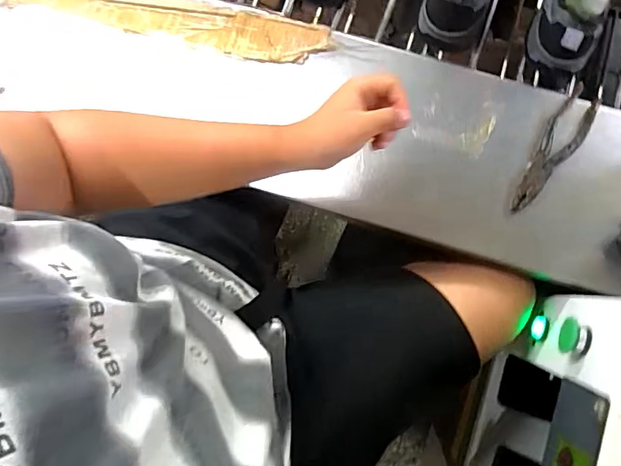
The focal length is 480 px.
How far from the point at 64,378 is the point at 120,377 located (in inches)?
1.36

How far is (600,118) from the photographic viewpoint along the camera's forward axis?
1.891ft

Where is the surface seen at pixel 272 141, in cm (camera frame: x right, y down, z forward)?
(-3.2, -8.8, 44.8)

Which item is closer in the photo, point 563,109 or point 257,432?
point 257,432

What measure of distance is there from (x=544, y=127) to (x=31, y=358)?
56.2 centimetres

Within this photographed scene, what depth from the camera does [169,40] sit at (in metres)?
0.671

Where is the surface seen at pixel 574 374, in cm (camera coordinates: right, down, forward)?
(27.9, 14.8, 47.9)

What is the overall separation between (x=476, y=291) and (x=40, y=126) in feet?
1.599

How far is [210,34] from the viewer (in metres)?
0.659

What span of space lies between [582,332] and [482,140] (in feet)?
0.849

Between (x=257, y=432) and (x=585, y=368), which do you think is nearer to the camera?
(x=257, y=432)

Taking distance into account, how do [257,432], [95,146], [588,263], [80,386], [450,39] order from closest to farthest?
[80,386]
[257,432]
[95,146]
[588,263]
[450,39]

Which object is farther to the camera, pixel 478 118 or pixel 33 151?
pixel 478 118

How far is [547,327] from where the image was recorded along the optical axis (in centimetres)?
60.5

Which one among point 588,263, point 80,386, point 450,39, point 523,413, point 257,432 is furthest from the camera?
point 523,413

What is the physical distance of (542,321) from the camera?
0.616 metres

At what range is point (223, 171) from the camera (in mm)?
455

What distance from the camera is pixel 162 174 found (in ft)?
1.482

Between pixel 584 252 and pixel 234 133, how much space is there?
44.3 centimetres

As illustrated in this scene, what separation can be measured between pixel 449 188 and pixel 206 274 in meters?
0.311

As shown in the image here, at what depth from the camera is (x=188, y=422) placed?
0.333m

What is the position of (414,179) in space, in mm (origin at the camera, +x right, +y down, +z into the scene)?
(136, -70, 593)

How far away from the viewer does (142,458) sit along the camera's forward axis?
0.929ft
